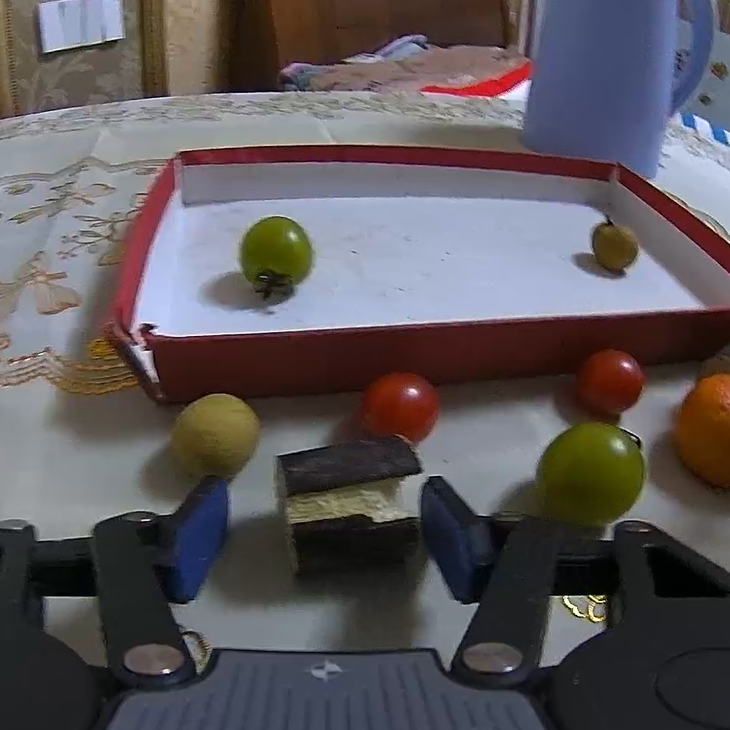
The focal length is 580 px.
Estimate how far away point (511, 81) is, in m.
1.50
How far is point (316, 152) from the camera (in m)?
0.35
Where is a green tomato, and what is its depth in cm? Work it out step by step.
Pixel: (276, 250)
Edges: (248, 282), (303, 228)
Apparent size = √((303 - 248)² + (282 - 228)²) = 77 px
True size ≈ 3.5 cm
Distance from the camera = focal length × true size / apparent size = 580 × 3.5 / 77 = 26.4 cm
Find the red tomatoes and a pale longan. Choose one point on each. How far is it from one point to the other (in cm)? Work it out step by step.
Red tomatoes: pixel (400, 406), depth ≈ 18.3 cm
Pale longan: pixel (216, 436), depth ≈ 17.0 cm
Offset across the image ≈ 5.7 cm
Depth offset = 18.3 - 17.0 = 1.3 cm
Total distance = √(offset across the image² + depth offset²) = √(5.7² + 1.3²) = 5.8 cm
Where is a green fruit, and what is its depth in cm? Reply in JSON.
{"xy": [591, 474], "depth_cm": 15.3}
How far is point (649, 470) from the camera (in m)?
0.18
